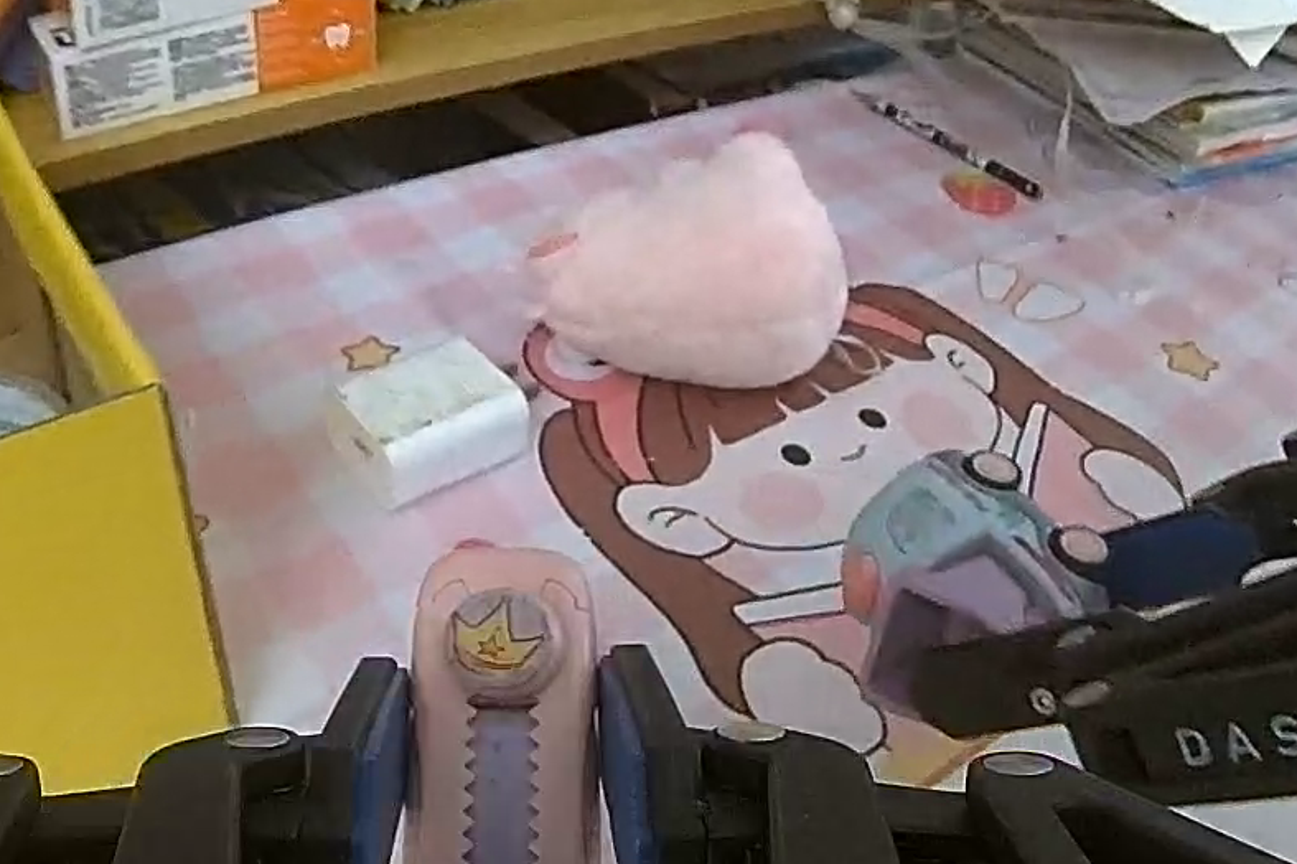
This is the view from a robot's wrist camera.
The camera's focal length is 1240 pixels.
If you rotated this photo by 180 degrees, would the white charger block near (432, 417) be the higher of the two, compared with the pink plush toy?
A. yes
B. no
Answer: A
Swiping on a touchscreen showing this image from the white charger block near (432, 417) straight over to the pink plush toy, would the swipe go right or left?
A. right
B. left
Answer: A
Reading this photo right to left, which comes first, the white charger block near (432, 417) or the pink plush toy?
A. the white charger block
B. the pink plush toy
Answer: B
